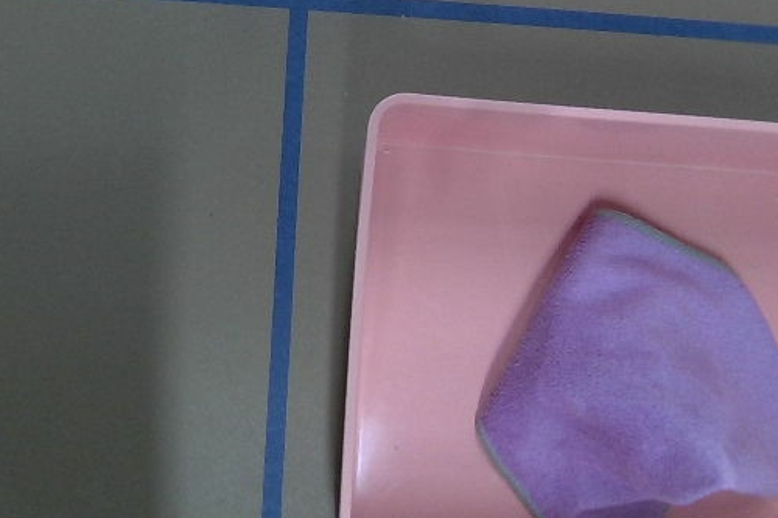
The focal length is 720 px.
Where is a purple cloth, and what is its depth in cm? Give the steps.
Location: (644, 397)
Opposite edges: (490, 451), (762, 315)
Apparent size = √((762 − 490)² + (451 − 315)²) = 304 px
Real size ≈ 16.2 cm
Distance from the camera = focal length × real size / apparent size = 720 × 16.2 / 304 = 38.4 cm
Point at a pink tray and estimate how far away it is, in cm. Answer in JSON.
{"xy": [475, 184], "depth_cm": 38.9}
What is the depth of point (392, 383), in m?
0.382
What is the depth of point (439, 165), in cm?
38.7
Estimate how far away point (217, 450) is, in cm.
37.7
